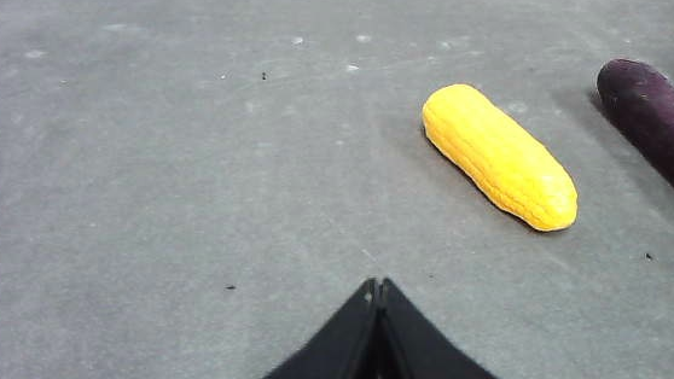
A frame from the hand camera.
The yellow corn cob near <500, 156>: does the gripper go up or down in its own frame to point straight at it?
down
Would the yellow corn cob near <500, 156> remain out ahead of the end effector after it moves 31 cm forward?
no
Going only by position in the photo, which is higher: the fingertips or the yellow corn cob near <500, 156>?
the yellow corn cob near <500, 156>
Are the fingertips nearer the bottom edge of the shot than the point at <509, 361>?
no
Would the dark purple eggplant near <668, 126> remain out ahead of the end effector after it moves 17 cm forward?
yes
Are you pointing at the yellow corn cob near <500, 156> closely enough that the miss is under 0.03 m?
no
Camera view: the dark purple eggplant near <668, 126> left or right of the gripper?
right
